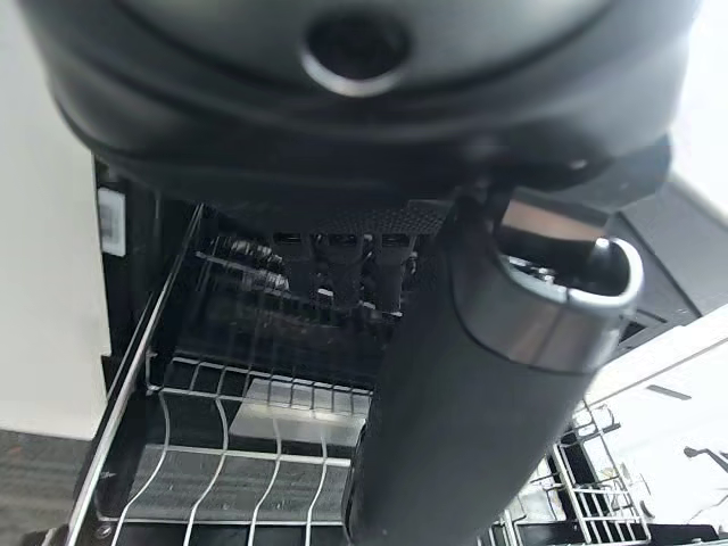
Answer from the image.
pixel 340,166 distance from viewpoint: 0.064 m
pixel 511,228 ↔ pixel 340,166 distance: 0.033 m
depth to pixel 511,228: 0.063 m
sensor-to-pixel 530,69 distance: 0.053 m
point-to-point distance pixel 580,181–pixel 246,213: 0.066 m
